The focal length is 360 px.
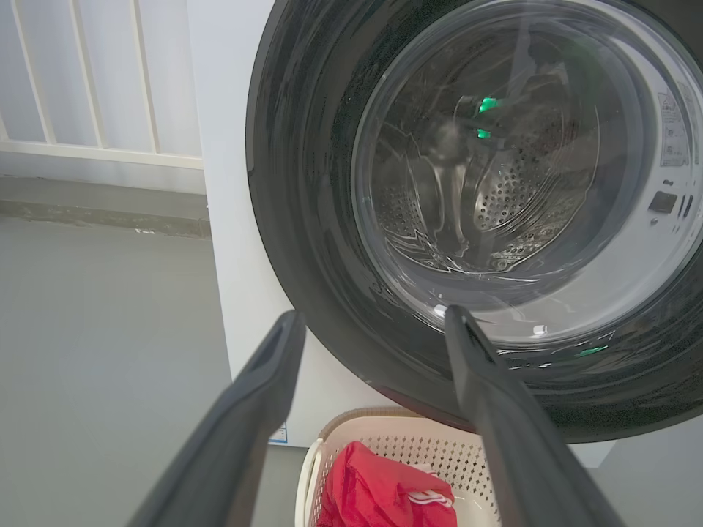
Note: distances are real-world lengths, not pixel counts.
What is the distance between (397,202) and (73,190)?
1195 millimetres

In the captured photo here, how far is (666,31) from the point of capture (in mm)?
241

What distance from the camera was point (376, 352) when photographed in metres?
0.40

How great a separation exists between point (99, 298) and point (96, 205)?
43.1 cm

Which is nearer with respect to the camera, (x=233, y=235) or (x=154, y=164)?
(x=233, y=235)

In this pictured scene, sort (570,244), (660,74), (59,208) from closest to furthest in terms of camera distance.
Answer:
(660,74) < (570,244) < (59,208)

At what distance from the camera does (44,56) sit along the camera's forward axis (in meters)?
0.96

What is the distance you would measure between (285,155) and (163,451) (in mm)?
453

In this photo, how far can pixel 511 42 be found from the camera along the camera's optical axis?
29.3 cm

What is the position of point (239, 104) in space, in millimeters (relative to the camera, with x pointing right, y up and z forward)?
(-99, 142, 327)

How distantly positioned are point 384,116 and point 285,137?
0.09 meters

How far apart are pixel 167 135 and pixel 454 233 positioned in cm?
96.9

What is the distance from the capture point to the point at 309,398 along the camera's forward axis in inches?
19.08

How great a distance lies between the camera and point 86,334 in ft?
2.30

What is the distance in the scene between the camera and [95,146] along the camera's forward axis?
3.574ft

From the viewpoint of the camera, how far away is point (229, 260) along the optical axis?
41.2 centimetres

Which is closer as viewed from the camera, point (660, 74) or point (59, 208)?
point (660, 74)

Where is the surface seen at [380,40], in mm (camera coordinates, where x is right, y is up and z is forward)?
(23, 180, 285)

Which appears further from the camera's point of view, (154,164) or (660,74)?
(154,164)

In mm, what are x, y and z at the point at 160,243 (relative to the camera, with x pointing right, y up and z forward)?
(-506, 54, 1003)

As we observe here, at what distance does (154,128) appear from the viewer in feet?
3.42

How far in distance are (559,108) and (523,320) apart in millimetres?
225

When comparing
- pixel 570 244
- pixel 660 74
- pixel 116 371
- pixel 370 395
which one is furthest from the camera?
pixel 116 371
